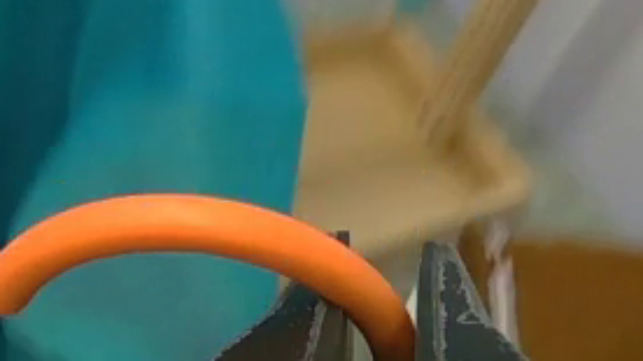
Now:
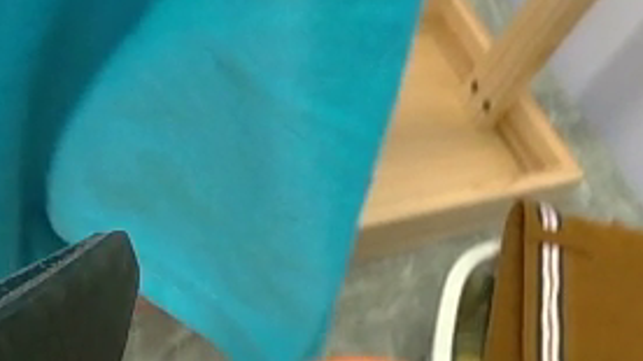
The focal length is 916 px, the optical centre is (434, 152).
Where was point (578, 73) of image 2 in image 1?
[524, 87]
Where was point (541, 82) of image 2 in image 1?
[489, 101]
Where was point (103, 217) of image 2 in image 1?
[50, 320]
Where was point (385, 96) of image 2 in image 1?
[282, 196]
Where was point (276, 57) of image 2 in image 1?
[177, 176]
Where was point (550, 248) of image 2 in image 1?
[499, 269]
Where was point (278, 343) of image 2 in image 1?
out of view
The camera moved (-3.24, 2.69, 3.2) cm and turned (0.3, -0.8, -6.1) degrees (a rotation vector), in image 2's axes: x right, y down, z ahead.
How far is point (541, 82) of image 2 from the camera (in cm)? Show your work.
Same point in image 1: (489, 101)
Lens distortion: small
Without the rotation = (489, 101) rotated by (-0.3, 0.8, 6.1) degrees = (507, 113)
Shift in x = 507 - 541 = -34 px
Pixels from centre = 507 - 434 = 73 px
Depth = (focal length * move right - pixels from centre * move ahead) / shift = (916 * (-3.24) - 73 * 3.2) / (-34) = (-2967.84 - 233.6) / (-34) = -3201.44 / (-34) = 94.2 cm
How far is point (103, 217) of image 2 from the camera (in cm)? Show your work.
Same point in image 1: (50, 320)
Lens distortion: small
Without the rotation = (50, 320) rotated by (-0.3, 0.8, 6.1) degrees = (49, 283)
Shift in y = 283 - 217 = 66 px
Pixels from centre = 283 - 152 = 131 px
Depth = (focal length * move down - pixels from centre * move ahead) / shift = (916 * 2.69 - 131 * 3.2) / 66 = (2464.04 - 419.2) / 66 = 2044.84 / 66 = 31.0 cm
